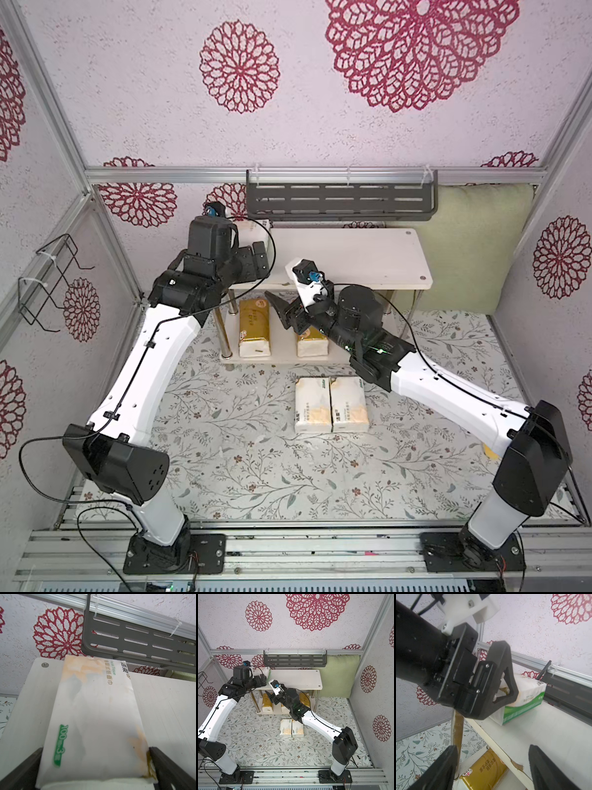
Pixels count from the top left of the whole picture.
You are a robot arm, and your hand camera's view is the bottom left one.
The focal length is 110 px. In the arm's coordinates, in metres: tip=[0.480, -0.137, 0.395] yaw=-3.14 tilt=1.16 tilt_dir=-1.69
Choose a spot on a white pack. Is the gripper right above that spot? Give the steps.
White pack: pixel (95, 704)
Going straight down, the gripper lands at: (100, 752)
Offset right in the picture: about -0.010 m
Offset up in the picture: about 0.033 m
Picture right, in the arm's axes = (cos(yaw), sin(yaw)) = (cos(-3.14), sin(-3.14)) = (-1.000, -0.002)
Picture up, in the arm's axes = (-sin(yaw), cos(yaw)) = (0.002, -1.000)
Move = offset right * picture right + offset up * picture up = -0.010 * (-1.000, -0.002) + 0.033 * (0.002, -1.000) = (0.010, -0.033) m
New position = tip + move = (0.480, -0.137) + (0.010, -0.033) = (0.490, -0.170) m
Length of the move = sqrt(0.010^2 + (-0.033)^2) = 0.034 m
Lined up (within 0.02 m)? 0.034 >= 0.02, so no
